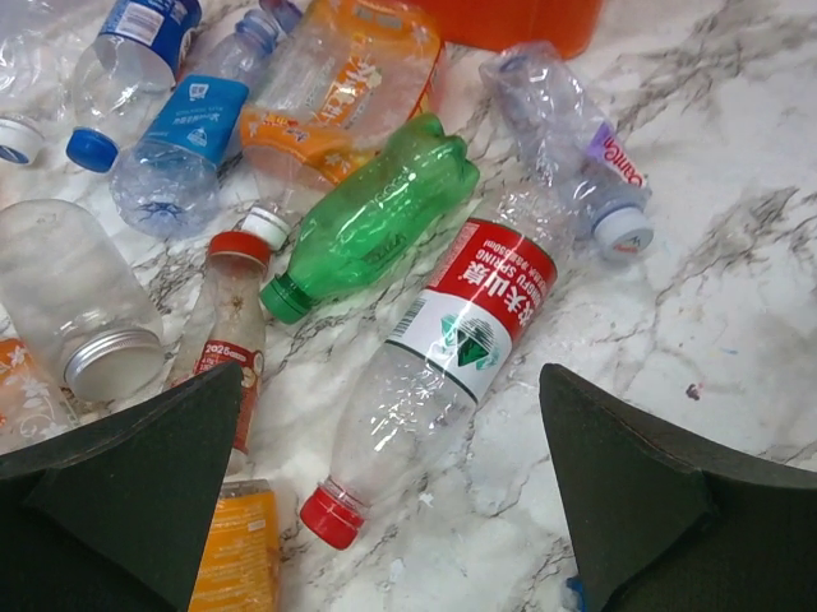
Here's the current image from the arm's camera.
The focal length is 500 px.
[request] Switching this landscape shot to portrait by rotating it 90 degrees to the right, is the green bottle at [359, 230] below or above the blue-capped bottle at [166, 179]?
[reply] Below
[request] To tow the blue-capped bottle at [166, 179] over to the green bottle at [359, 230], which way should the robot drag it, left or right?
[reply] Right
